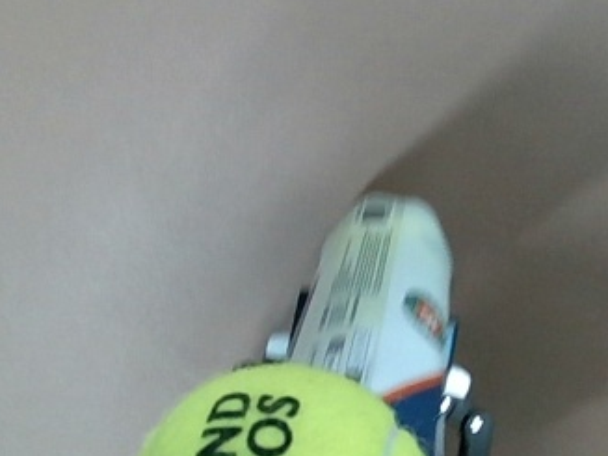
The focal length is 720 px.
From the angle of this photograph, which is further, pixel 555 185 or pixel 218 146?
pixel 218 146

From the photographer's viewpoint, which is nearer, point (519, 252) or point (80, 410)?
point (519, 252)

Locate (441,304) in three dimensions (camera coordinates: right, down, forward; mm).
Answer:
(63, 35, 326)

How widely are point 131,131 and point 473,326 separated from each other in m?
0.24

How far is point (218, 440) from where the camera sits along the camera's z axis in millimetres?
139

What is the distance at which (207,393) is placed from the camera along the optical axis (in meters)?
0.15

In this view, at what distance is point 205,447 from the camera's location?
0.14 meters

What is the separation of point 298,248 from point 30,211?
6.87 inches

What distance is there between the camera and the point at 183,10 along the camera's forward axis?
0.40 metres

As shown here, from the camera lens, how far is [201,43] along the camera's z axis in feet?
1.34

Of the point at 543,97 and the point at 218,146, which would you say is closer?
the point at 543,97

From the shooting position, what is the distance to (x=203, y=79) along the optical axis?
416 mm

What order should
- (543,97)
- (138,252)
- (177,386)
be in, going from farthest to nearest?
1. (177,386)
2. (138,252)
3. (543,97)

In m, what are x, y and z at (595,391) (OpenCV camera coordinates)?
(0.193, 0.108, 0.462)

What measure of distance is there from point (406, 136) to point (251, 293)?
0.472ft

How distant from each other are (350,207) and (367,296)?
0.416 ft

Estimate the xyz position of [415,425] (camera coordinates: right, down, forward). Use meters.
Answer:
(0.039, 0.069, 0.246)

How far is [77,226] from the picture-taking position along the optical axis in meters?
0.47

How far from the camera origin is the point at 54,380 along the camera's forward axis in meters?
0.53

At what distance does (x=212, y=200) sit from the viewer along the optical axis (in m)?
0.45

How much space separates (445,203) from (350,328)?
0.16 m

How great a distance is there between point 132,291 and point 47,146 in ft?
0.35

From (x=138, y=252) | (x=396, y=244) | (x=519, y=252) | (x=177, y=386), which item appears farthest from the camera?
(x=177, y=386)
